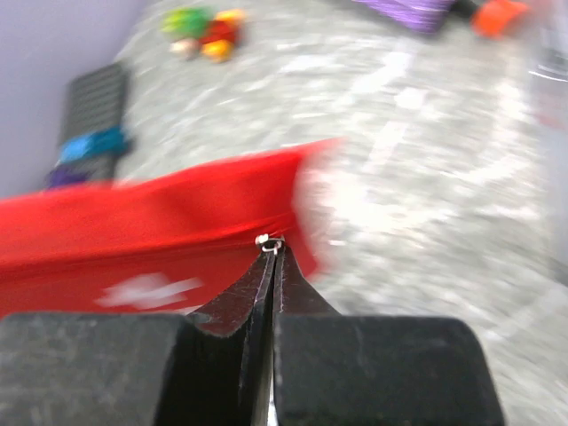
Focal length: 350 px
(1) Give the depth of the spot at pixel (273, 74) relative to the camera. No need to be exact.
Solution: 44 cm
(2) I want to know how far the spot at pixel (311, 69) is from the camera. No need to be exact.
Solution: 41 cm
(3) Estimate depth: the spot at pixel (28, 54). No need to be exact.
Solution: 54 cm
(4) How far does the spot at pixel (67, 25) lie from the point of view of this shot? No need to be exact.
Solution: 56 cm
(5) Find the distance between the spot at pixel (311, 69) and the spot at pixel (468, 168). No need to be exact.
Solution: 21 cm
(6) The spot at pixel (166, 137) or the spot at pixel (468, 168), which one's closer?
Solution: The spot at pixel (468, 168)
